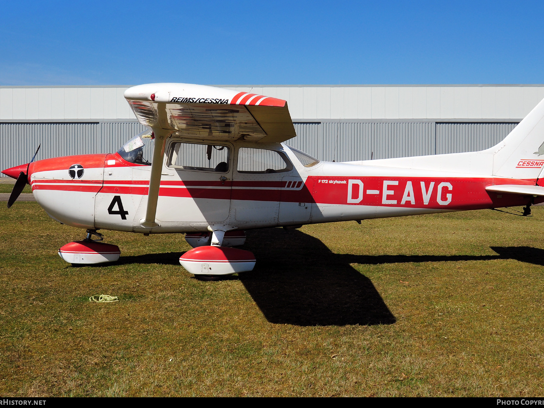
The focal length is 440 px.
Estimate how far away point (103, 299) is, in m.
5.324
